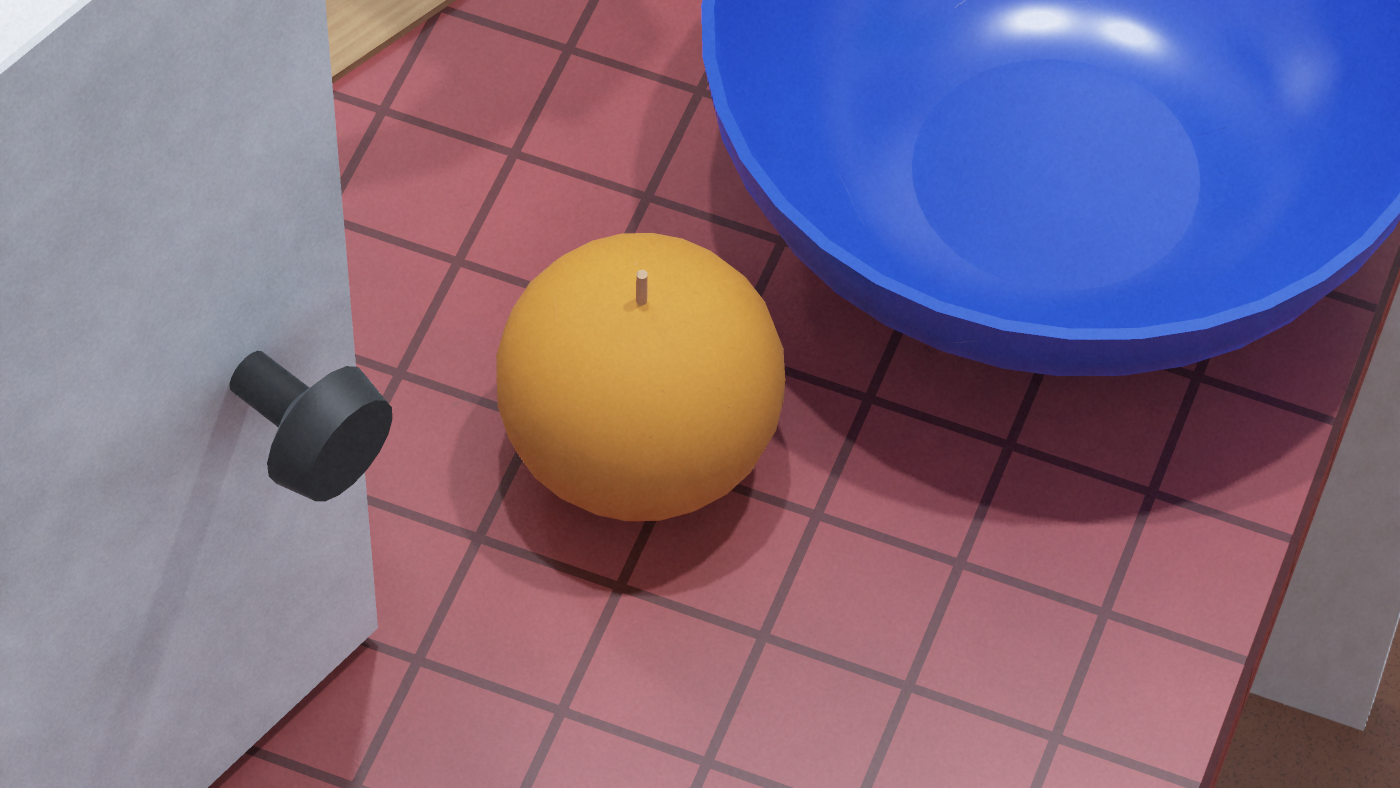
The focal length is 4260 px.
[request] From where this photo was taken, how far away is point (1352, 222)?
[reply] approximately 1.005 m
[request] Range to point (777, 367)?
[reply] approximately 0.963 m
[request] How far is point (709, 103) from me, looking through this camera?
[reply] approximately 1.057 m
